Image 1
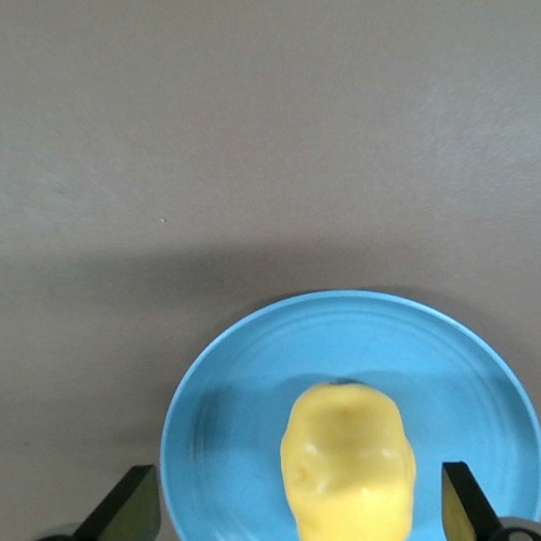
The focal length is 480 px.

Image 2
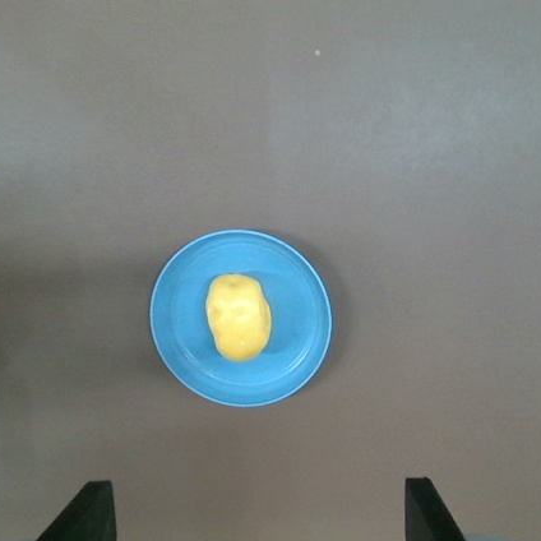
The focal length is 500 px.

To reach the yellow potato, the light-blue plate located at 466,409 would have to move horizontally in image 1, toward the left.
